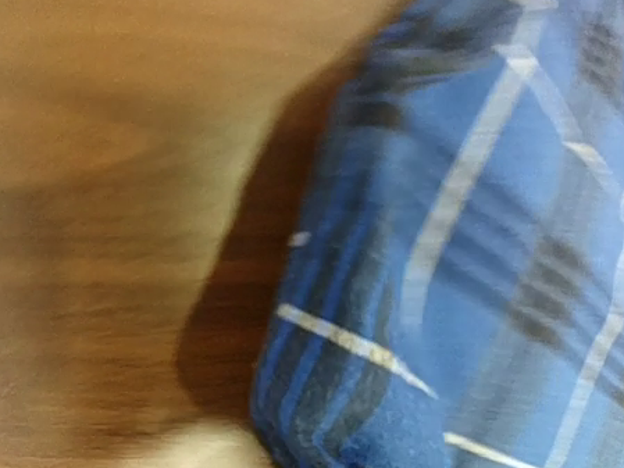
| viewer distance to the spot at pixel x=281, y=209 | 0.141 metres |
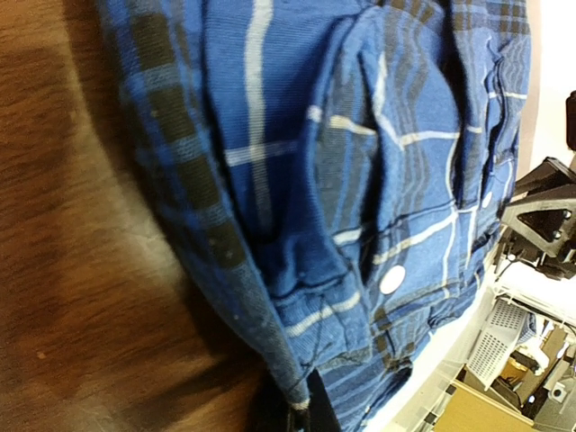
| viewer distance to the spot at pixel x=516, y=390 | 2.464 metres |
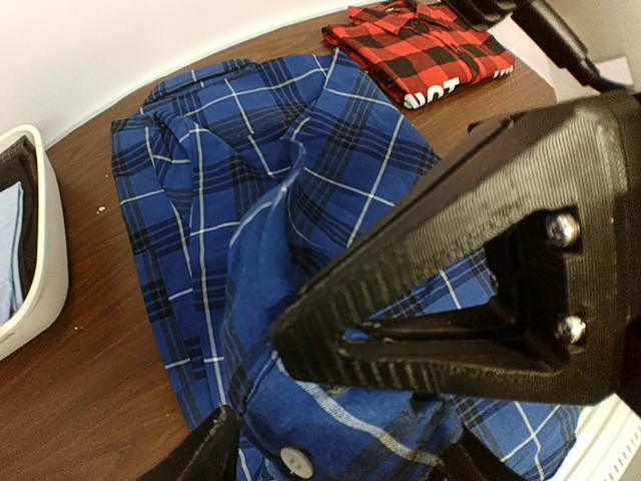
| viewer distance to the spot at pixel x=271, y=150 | 0.375 metres |
